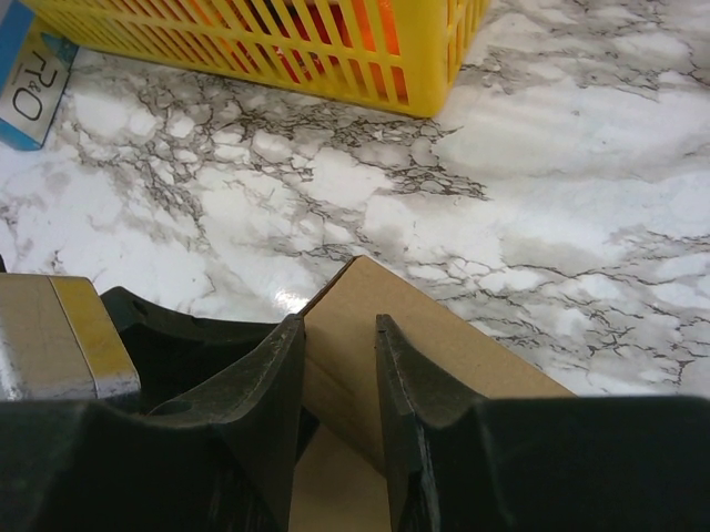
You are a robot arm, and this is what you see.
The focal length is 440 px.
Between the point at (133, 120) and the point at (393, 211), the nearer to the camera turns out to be the point at (393, 211).
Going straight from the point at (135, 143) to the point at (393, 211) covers 240 mm.
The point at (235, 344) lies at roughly 194 mm from the camera.
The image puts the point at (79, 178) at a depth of 375 mm.
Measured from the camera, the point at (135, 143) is 371 mm away.
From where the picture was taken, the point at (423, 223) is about 280 mm away.
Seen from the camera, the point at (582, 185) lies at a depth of 261 mm.
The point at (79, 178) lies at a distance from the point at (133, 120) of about 69 mm.
